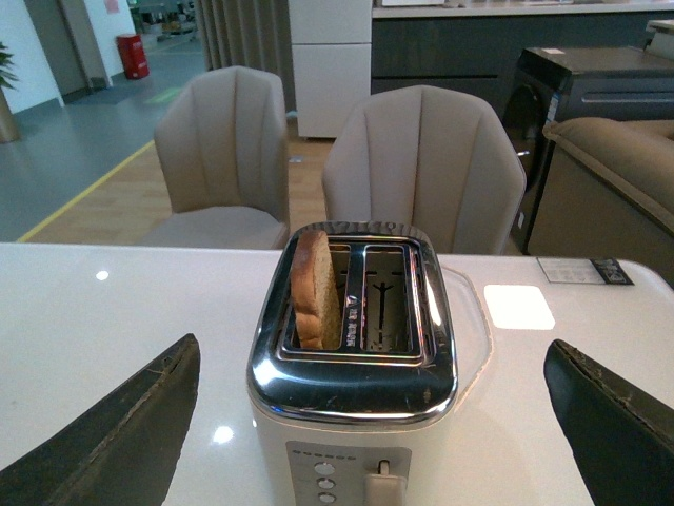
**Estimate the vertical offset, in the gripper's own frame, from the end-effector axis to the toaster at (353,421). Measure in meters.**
0.15 m down

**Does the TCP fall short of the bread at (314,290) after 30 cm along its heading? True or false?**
False

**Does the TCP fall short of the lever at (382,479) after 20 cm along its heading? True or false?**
False

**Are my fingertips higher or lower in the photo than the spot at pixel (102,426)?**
Higher

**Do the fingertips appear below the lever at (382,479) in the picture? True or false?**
False

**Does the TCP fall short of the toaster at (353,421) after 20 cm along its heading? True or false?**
False

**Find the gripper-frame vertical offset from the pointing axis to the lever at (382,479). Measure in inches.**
8 in down

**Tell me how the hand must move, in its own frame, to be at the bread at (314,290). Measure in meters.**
0.03 m left, 0.12 m down, 0.20 m forward

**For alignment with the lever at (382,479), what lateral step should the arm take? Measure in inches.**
1 in right

